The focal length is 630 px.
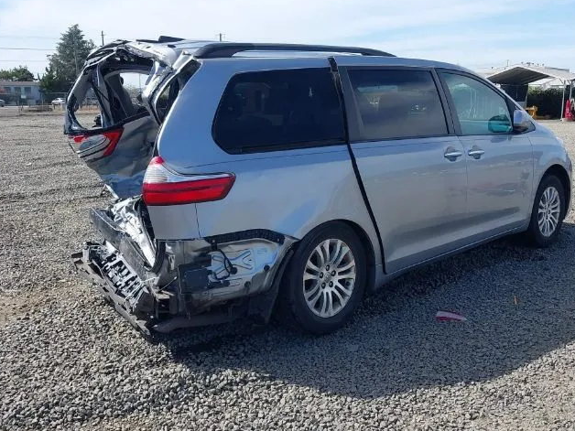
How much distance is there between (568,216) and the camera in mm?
8196

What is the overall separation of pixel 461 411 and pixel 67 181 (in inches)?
392

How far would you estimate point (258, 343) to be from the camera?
14.6 feet

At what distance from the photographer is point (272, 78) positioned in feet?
14.2

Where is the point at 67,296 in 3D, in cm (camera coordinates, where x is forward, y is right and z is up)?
(547, -188, -69)

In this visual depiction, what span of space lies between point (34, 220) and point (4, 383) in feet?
16.6

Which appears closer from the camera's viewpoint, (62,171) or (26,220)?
(26,220)

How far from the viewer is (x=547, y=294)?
5296 mm

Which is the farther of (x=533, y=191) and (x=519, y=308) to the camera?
(x=533, y=191)

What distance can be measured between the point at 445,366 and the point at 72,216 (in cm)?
625

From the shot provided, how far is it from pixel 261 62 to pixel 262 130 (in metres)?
0.49

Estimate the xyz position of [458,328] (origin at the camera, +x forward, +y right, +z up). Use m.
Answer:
(4.63, 1.25, -0.83)

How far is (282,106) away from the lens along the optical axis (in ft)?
14.3

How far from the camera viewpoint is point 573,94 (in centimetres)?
3838

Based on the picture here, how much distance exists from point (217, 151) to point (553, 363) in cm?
253

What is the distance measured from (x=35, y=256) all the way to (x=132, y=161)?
214cm

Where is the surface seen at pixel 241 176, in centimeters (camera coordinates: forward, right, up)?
(395, -29, 25)

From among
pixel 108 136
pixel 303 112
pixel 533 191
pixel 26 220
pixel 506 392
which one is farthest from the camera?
pixel 26 220

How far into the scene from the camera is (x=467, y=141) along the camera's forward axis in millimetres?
5469

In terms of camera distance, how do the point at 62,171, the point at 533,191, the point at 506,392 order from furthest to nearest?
the point at 62,171
the point at 533,191
the point at 506,392

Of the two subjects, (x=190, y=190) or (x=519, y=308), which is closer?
(x=190, y=190)

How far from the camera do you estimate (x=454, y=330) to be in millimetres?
4598

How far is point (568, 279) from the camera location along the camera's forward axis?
565cm
